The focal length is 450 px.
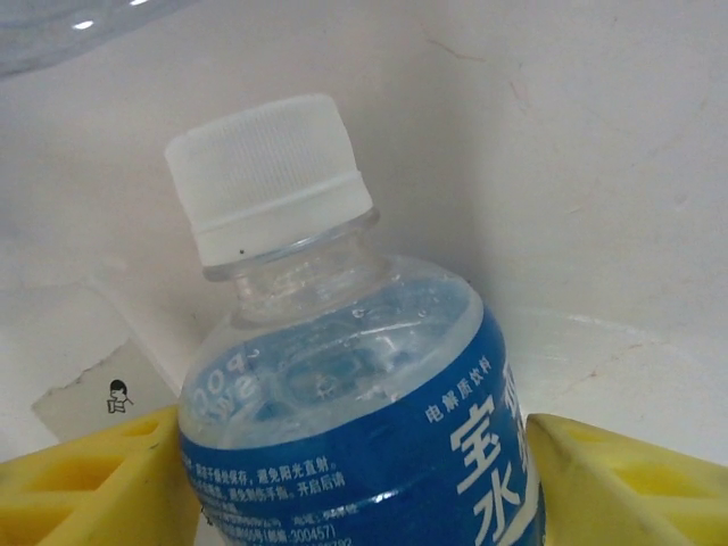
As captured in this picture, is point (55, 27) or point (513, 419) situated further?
point (55, 27)

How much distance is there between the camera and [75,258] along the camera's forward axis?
12.3cm

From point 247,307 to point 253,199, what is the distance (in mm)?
21

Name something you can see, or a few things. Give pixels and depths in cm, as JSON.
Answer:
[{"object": "blue-label bottle", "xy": [341, 375], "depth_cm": 6.8}]

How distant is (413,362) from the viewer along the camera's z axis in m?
0.067

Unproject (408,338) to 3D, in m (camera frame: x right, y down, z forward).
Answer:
(0.007, 0.010, 0.071)

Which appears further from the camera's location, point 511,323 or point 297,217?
point 511,323

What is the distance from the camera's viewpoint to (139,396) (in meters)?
0.138

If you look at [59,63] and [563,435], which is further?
[59,63]

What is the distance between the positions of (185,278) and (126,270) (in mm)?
17

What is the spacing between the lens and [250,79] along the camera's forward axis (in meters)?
0.100

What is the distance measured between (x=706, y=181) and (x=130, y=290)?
0.468ft

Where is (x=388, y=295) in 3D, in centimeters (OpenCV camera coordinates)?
(0.5, 0.4, 7.9)

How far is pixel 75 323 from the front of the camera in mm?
131

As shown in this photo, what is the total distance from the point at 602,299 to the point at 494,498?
5.9 cm

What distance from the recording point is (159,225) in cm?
11.6

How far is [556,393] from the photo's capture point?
0.116 metres

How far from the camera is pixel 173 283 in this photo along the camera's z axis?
0.398ft
